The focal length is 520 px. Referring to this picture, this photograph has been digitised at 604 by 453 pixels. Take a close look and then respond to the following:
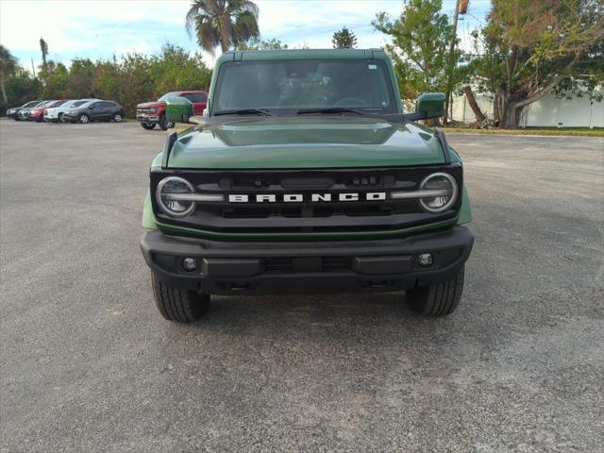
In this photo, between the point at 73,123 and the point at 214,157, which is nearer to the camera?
the point at 214,157

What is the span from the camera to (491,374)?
2877 mm

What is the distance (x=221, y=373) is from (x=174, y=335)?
62 centimetres

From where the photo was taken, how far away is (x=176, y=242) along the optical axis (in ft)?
9.50

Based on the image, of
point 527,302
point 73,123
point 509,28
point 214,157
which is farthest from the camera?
point 73,123

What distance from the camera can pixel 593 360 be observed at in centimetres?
300

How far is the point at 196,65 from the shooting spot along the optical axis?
4006 centimetres

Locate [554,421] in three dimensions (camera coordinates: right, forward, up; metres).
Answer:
(1.18, 2.45, -0.91)

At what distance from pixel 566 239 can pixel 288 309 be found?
339 cm

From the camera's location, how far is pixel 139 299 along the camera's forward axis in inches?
160

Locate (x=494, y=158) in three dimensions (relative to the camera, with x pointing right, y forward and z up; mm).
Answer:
(4658, 12609, 1651)

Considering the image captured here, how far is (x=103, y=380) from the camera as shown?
2883 mm

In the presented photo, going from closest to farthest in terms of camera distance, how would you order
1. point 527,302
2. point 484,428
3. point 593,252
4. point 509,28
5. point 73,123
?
point 484,428
point 527,302
point 593,252
point 509,28
point 73,123

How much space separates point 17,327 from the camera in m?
3.60

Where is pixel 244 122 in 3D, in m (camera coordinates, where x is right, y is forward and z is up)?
(-0.42, 3.84, 0.77)

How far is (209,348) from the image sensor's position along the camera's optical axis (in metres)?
3.23

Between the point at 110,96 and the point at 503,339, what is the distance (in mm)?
45119

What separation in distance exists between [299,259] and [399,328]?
107 cm

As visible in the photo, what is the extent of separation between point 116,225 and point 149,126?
64.1ft

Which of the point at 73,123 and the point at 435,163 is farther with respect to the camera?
the point at 73,123

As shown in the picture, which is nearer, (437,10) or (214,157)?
(214,157)

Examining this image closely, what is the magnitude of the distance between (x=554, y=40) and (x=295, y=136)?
70.7 feet

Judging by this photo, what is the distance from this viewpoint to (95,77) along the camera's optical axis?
47.6 meters
